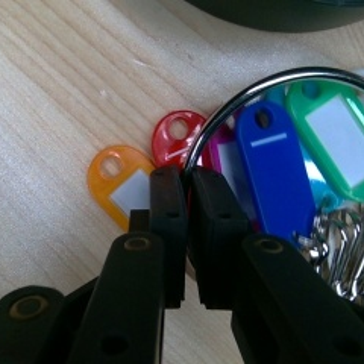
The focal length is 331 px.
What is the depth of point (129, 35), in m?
0.10
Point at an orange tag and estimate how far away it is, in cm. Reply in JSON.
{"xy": [120, 185], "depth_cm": 11.1}
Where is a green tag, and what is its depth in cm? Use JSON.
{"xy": [339, 140], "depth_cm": 11.7}
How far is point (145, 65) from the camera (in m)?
0.11
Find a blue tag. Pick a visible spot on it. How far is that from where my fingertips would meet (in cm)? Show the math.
Where the fingertips would meet: at (183, 201), depth ~ 11.2 cm
Blue tag: at (278, 161), depth ~ 10.8 cm
Forward = object depth - fingertip depth = 10.8 - 11.2 = -0.4 cm
Right of the fingertips ~ 3.1 cm
Down from the fingertips ~ -1.3 cm
Straight-line distance = sqrt(forward**2 + right**2 + down**2) = sqrt((-0.4)**2 + 3.1**2 + (-1.3)**2) = 3.4 cm
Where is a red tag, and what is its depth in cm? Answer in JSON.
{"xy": [178, 137], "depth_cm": 11.1}
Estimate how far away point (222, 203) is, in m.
0.08
